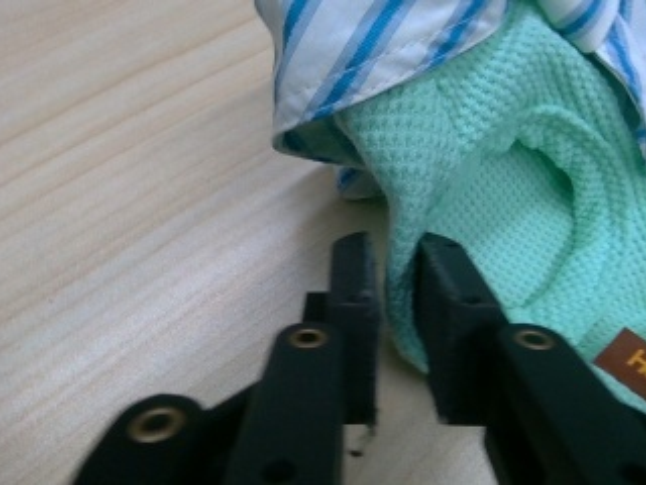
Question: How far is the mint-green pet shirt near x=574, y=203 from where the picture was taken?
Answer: 11.4 centimeters

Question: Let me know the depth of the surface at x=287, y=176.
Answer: 13.7 centimeters

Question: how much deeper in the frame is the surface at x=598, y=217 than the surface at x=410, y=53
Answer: 3.1 centimeters

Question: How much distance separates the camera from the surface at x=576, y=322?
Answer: 10.0 centimeters

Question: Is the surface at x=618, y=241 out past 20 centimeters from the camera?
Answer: No

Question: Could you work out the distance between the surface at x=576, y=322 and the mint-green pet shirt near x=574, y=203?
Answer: 3.4 centimeters

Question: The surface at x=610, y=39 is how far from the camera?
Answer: 9.4 centimeters

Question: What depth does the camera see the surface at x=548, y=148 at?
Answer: 10.6 centimeters

